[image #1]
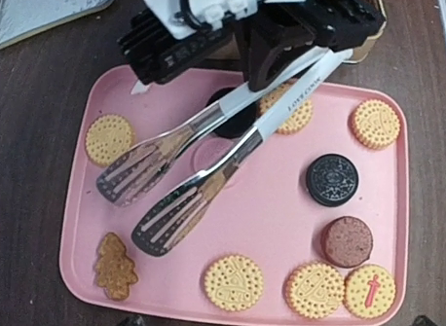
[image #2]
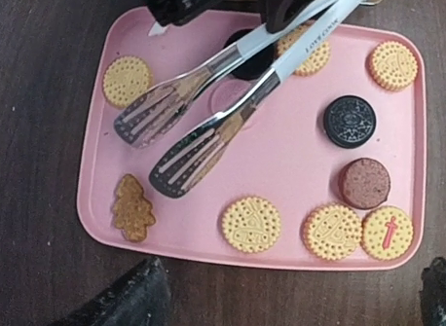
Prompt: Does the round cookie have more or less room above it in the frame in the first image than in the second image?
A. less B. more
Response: B

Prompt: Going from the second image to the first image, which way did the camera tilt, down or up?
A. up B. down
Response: A

